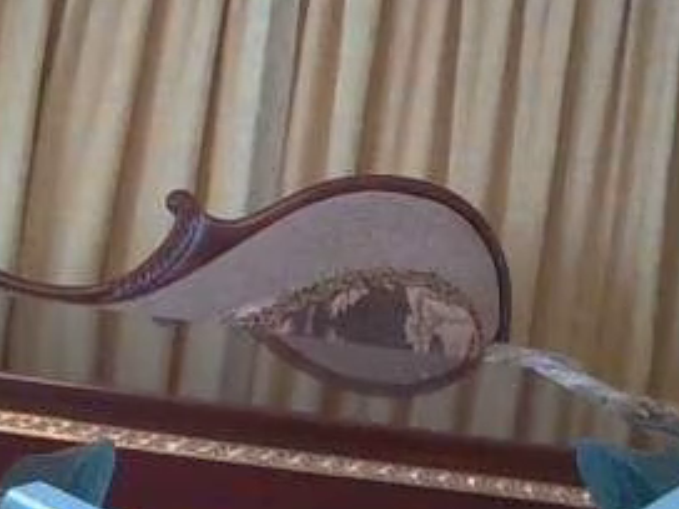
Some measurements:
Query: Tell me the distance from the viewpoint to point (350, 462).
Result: About 71.3 centimetres.
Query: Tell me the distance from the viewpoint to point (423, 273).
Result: About 211.1 centimetres.
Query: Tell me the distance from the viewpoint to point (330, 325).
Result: About 202.7 centimetres.
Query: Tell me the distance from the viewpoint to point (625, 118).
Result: About 298.2 centimetres.
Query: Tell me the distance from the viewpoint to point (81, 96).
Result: About 280.1 centimetres.
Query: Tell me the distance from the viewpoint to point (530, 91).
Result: About 291.9 centimetres.
